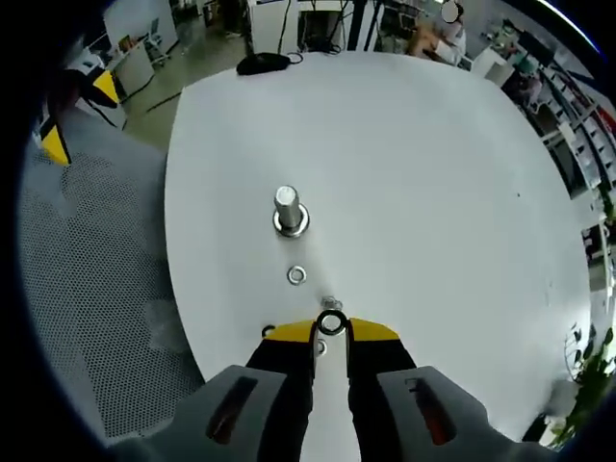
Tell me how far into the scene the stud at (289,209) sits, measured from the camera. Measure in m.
Around 0.158 meters

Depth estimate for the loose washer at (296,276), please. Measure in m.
Around 0.202 meters

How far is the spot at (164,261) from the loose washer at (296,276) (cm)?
Around 18.3 centimeters

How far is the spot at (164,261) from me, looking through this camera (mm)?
Around 206 millimeters

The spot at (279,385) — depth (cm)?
Around 5.3 centimeters

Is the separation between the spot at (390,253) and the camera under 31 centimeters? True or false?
True

